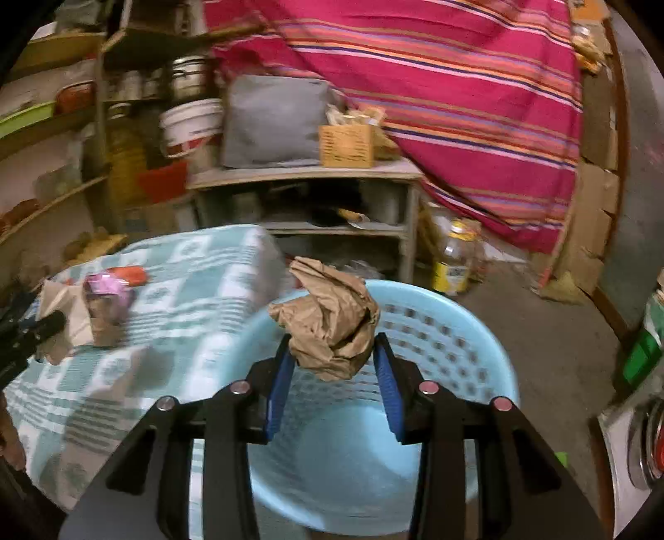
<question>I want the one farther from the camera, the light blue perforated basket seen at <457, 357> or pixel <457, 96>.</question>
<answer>My answer is pixel <457, 96>.</answer>
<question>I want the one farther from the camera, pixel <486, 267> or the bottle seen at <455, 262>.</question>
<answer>My answer is pixel <486, 267>.</answer>
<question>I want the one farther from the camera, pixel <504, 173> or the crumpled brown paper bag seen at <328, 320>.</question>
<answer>My answer is pixel <504, 173>.</answer>
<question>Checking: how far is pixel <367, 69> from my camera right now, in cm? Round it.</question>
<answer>Estimated at 77 cm.</answer>
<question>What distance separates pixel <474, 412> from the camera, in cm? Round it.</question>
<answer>That's 6 cm.</answer>
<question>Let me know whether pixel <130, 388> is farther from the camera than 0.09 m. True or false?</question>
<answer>true</answer>
